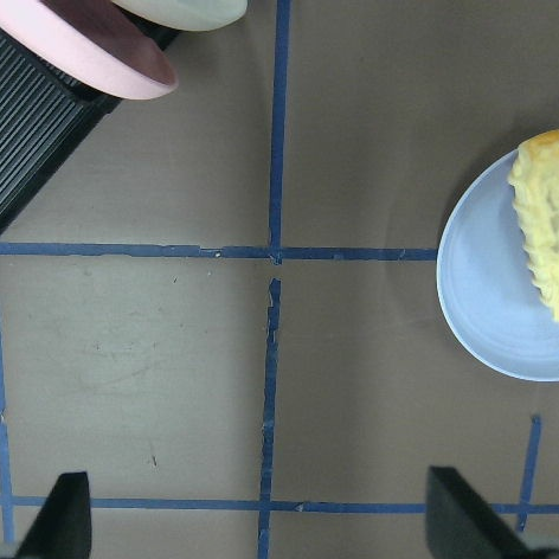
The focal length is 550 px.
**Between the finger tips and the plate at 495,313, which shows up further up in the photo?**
the plate at 495,313

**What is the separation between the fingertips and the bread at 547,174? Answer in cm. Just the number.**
35.1

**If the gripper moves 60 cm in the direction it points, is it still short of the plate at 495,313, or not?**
no

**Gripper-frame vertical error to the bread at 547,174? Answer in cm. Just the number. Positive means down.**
-11.0

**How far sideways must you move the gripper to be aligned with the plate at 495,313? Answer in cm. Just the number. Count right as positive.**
22.5

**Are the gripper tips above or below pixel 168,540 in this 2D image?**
above

